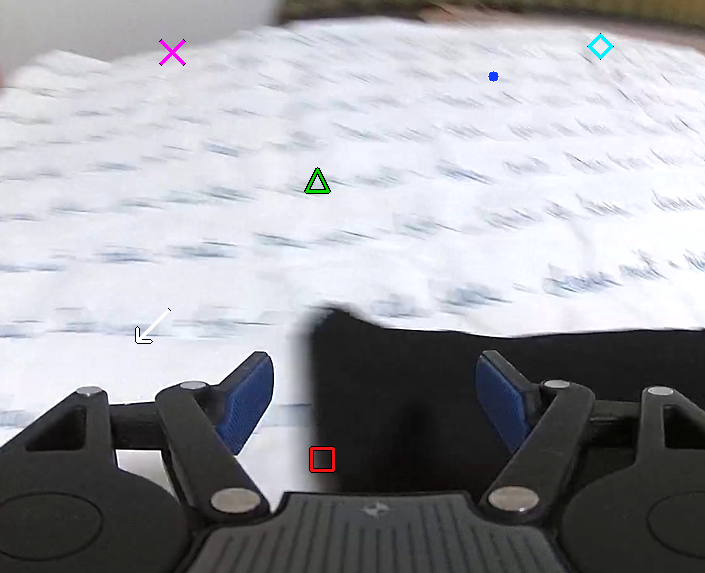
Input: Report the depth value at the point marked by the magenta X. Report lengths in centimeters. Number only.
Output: 60.1
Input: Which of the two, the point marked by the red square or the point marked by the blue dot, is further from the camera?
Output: point marked by the blue dot
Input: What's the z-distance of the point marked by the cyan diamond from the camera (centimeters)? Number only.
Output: 58.2
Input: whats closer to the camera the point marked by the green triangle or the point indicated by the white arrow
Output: point indicated by the white arrow
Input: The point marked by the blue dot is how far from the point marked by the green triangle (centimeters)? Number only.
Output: 28.7
